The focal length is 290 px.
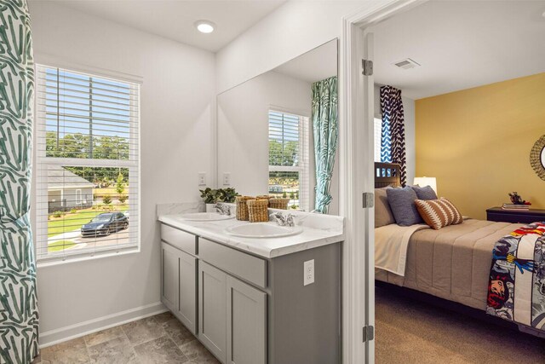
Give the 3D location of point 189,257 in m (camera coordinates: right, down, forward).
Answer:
(-0.60, 0.55, 2.14)

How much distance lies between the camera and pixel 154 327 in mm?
2406

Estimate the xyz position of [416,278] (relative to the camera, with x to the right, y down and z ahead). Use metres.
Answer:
(1.28, 0.85, 2.60)

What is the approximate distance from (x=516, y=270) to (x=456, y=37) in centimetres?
223

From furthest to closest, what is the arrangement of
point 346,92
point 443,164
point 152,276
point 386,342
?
point 443,164 > point 152,276 > point 386,342 > point 346,92

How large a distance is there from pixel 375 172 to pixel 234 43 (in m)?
2.47

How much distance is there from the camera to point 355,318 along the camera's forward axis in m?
1.70

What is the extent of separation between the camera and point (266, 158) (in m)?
2.43

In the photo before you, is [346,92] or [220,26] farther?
[220,26]

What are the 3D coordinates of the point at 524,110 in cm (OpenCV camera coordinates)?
(361, -102, 421)

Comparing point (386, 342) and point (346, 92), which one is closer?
point (346, 92)

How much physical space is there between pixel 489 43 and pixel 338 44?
93.5 inches

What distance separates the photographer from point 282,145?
2.29m

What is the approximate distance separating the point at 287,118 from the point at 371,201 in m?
0.88

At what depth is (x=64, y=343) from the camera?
2189 millimetres

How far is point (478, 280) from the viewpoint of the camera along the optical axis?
88.9 inches

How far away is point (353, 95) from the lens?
1715 millimetres

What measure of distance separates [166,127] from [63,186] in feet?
3.11

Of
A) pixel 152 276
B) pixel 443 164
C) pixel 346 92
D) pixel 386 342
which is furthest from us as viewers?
pixel 443 164

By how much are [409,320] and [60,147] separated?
318cm

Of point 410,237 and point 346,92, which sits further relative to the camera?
point 410,237

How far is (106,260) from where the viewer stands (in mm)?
2434

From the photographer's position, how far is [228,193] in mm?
2791
